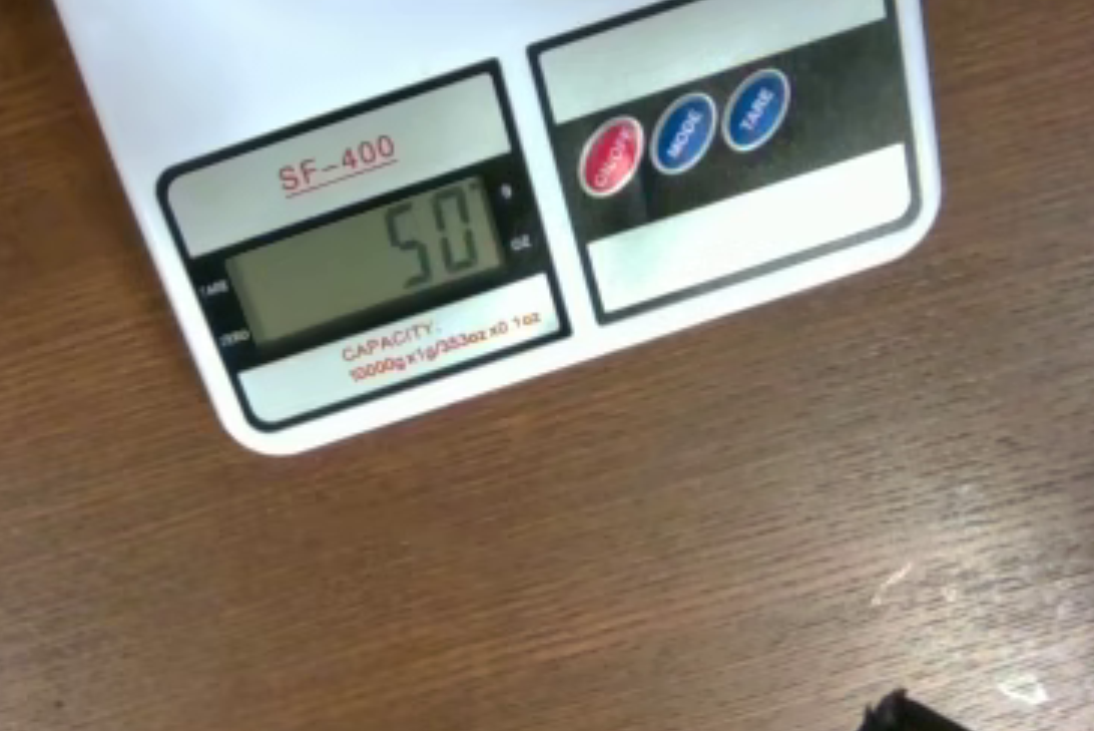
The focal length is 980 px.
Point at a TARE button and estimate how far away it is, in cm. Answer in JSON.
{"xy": [614, 145], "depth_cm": 18.6}
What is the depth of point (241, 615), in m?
0.225
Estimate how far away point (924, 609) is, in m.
0.230
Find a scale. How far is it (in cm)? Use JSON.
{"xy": [515, 100], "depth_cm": 18.2}
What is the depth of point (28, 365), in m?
0.211
